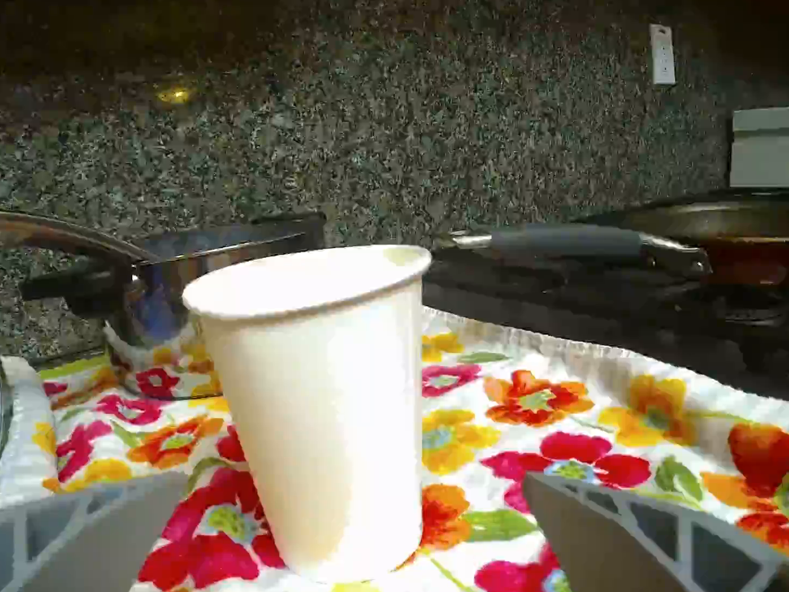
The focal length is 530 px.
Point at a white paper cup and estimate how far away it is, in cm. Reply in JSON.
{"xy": [311, 337], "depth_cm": 14.3}
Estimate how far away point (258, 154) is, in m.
0.618
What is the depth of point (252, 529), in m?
0.217
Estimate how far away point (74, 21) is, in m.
0.498
